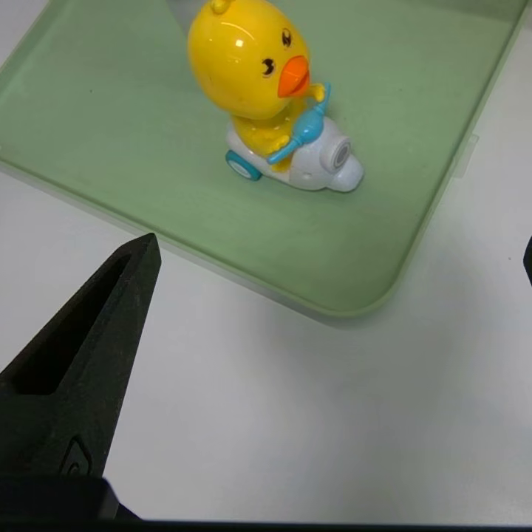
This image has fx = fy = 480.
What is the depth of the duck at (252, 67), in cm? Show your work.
True span ≈ 5.1 cm
Edge pixels: (211, 100), (298, 31)
Span in the image = sqrt((298 - 211)^2 + (100 - 31)^2) = 111 px
Depth = focal length * true span / span in the image = 480 * 5.1 / 111 = 22.1 cm
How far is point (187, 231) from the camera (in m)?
0.314
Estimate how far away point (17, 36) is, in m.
0.432
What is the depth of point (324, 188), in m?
0.298
